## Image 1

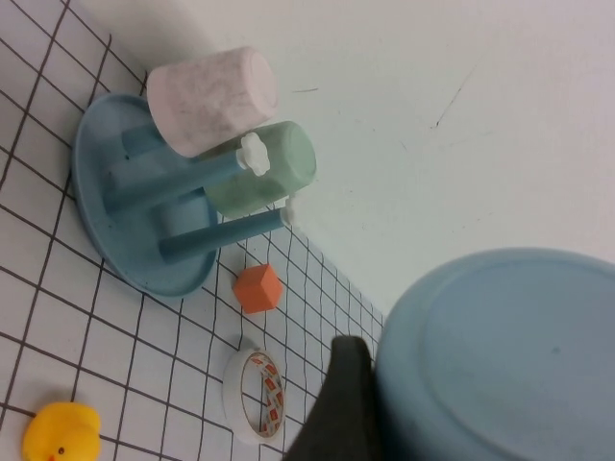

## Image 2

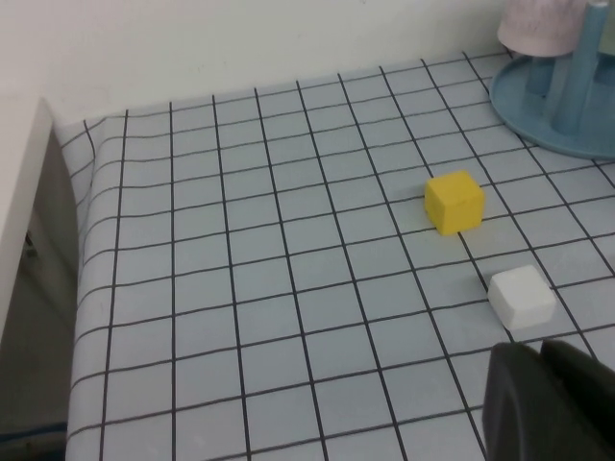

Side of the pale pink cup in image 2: right.
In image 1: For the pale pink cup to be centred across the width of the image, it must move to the right.
